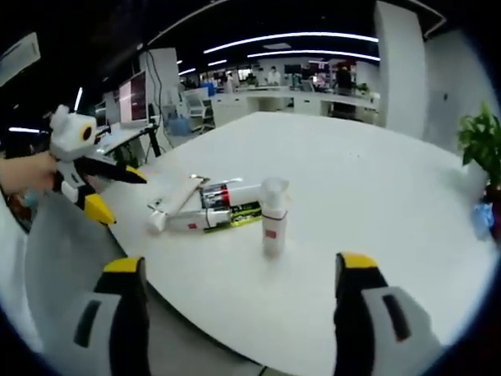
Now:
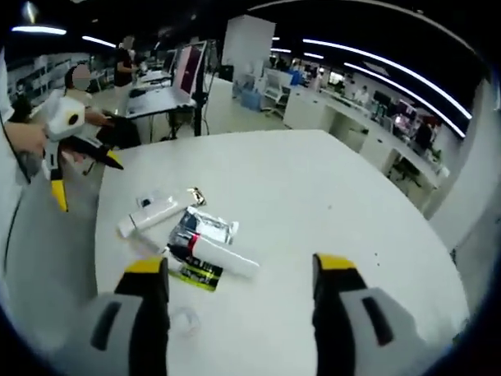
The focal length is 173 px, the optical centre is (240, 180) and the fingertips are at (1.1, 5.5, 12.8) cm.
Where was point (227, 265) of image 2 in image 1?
[259, 196]
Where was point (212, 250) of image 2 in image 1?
[243, 192]
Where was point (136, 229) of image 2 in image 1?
[169, 213]
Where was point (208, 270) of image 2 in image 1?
[248, 208]
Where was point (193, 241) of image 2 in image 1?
[226, 192]
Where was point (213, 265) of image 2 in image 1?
[249, 203]
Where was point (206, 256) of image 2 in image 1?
[240, 199]
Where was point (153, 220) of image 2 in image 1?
[178, 204]
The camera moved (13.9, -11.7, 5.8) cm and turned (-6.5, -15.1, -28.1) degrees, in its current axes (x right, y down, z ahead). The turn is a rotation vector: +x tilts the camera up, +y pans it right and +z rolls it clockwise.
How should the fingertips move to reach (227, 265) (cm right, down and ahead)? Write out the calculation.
Match in image 1: (259, 196)
Lens distortion: small
With the camera's turn undone = (259, 196) rotated by (6.5, 15.1, 28.1) degrees = (300, 196)
Disparity in x = 300 − 227 = 73 px
Pixels from centre = 300 − 240 = 60 px
Depth = (focal length × move right − pixels from centre × move ahead) / disparity = (173 × 13.9 − 60 × 5.8) / 73 = (2404.7 − 348) / 73 = 2056.7 / 73 = 28.2 cm
Right of the camera ≈ -2.4 cm
Down from the camera ≈ 15.3 cm
From the fingertips = (right, down, depth) − fingertips = (-2.4, 15.3, 28.2) − (1.1, 5.5, 12.8) = (-3.5, 9.8, 15.4) cm
Between the fingers? no
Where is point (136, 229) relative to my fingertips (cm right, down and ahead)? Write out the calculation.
Match in image 1: (169, 213)
Lens distortion: too large to triangulate
Estimated depth ≈ 28.0 cm
Right of the camera ≈ -20.1 cm
Down from the camera ≈ 9.4 cm
From the fingertips = (right, down, depth) − fingertips = (-20.1, 9.4, 28.0) − (1.1, 5.5, 12.8) = (-21.2, 3.9, 15.2) cm
Between the fingers? no
